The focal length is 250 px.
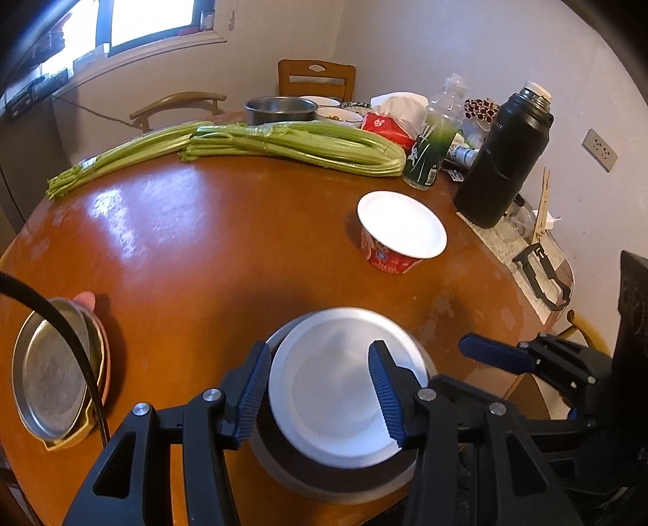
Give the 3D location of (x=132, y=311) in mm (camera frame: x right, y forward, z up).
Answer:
(-194, 199, -29)

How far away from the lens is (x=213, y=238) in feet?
0.89

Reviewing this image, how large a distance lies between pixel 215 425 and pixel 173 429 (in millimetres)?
16

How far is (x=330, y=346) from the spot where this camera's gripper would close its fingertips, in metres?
0.04

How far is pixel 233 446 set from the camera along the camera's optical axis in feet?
0.21

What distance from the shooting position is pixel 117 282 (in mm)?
213

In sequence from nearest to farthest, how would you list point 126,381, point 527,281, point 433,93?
point 126,381 → point 527,281 → point 433,93

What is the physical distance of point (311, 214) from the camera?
320mm

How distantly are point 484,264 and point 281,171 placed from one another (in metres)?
0.36

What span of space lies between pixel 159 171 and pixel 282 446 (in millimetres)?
450

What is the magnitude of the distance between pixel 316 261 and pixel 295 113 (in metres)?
0.34

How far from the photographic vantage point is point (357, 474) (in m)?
0.12

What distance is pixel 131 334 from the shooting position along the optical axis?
186 mm

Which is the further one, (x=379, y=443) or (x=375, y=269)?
(x=375, y=269)

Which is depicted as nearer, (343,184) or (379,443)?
(379,443)

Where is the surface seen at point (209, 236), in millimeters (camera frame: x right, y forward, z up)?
(-133, 271, 55)

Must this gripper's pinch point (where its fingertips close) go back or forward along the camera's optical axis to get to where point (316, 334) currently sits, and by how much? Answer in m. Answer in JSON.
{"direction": "forward", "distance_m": 0.036}

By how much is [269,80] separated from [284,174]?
1.11 meters

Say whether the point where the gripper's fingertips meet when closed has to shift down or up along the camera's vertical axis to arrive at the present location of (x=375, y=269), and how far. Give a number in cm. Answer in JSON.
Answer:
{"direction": "up", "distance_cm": 5.0}

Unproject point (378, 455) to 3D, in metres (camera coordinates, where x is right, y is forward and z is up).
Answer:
(0.035, 0.123, -0.106)

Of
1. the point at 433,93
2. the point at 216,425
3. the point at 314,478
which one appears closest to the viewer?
the point at 216,425

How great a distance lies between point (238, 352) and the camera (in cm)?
20.2

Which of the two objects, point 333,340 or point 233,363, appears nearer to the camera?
point 333,340

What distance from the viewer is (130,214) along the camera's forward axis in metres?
0.27

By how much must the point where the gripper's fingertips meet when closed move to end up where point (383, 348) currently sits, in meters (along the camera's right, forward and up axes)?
(0.029, -0.020, 0.004)

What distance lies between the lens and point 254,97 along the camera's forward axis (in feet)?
3.36

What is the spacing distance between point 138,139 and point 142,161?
0.05 meters
